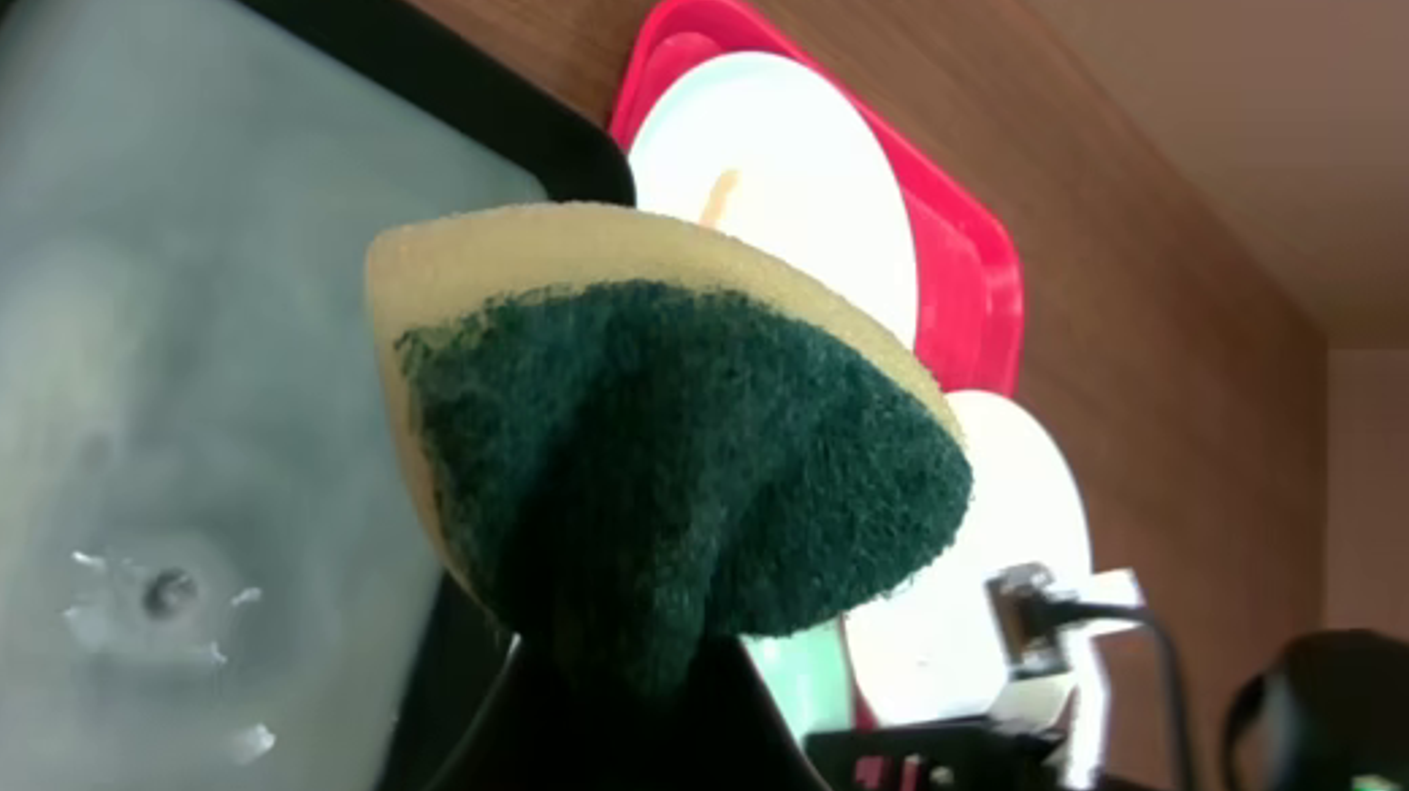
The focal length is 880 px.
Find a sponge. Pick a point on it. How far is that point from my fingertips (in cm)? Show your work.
Where the fingertips would meet: pixel (625, 631), depth ≈ 9.5 cm
Sponge: pixel (684, 467), depth ≈ 7.7 cm
Ahead = object depth − fingertip depth = 7.7 − 9.5 = -1.8 cm
Right of the fingertips ≈ 0.5 cm
Down from the fingertips ≈ -2.1 cm
Straight-line distance = √(ahead² + right² + down²) = √((-1.8)² + 0.5² + (-2.1)²) = 2.8 cm
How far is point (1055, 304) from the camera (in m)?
0.564
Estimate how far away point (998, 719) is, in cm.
34.0
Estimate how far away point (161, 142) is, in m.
0.244
